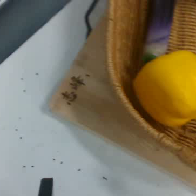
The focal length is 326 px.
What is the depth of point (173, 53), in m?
0.37
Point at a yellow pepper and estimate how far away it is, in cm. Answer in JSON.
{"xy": [176, 88], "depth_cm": 35.1}
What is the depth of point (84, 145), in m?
0.41
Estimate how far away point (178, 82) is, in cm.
35.1
